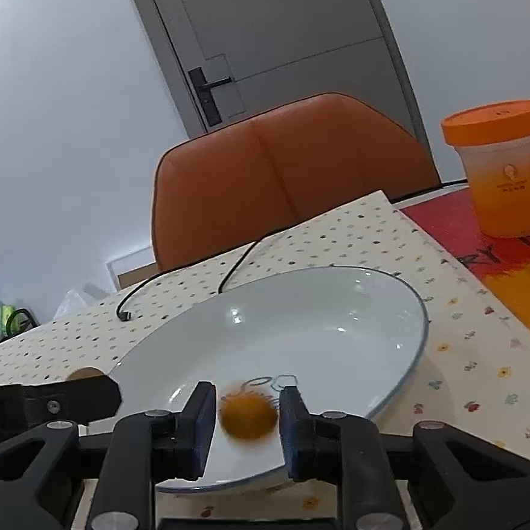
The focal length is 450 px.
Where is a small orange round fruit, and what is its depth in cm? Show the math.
Location: (247, 414)
Opposite edges: (242, 390), (254, 440)
Apparent size = √((254 − 242)² + (440 − 390)²) = 51 px
Actual size ≈ 1.5 cm
Distance from the camera = focal length × actual size ÷ apparent size = 450 × 1.5 ÷ 51 = 13.2 cm
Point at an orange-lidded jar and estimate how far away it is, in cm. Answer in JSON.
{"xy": [499, 142], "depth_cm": 30.5}
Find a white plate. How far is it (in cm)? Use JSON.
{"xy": [341, 333], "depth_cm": 29.1}
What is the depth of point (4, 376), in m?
0.492
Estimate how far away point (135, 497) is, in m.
0.063
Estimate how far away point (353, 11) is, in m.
1.472
